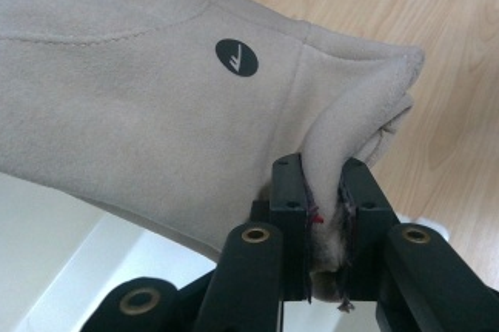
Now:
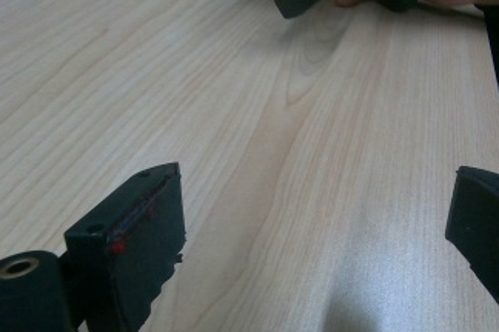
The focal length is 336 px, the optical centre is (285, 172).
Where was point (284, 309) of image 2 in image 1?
[475, 160]
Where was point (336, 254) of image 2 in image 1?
[498, 141]
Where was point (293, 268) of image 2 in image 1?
[478, 145]
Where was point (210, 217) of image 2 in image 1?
[438, 125]
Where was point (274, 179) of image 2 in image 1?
[466, 108]
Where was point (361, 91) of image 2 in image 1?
out of view
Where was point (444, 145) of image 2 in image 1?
out of view
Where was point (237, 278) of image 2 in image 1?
[454, 148]
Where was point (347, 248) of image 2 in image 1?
out of view
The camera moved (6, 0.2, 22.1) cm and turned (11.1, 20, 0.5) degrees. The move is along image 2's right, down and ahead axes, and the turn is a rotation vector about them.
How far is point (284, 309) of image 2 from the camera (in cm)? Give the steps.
Same point in image 1: (475, 160)
Lens distortion: small
Corrected for the turn = (475, 160) rotated by (-11.1, -20, -0.5) degrees = (342, 223)
Parallax in y = 223 - 309 = -86 px
Pixels from centre = 223 - 172 = 51 px
Depth = (focal length × move down - pixels from centre × move ahead) / parallax = (336 × 0.2 - 51 × 22.1) / (-86) = (67.2 - 1127.1) / (-86) = -1059.9 / (-86) = 12.3 cm
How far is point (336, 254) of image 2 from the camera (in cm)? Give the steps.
Same point in image 1: (498, 141)
Lens distortion: small
Corrected for the turn = (498, 141) rotated by (-11.1, -20, -0.5) degrees = (359, 206)
Parallax in y = 206 - 254 = -48 px
Pixels from centre = 206 - 172 = 34 px
Depth = (focal length × move down - pixels from centre × move ahead) / parallax = (336 × 0.2 - 34 × 22.1) / (-48) = (67.2 - 751.4) / (-48) = -684.2 / (-48) = 14.3 cm
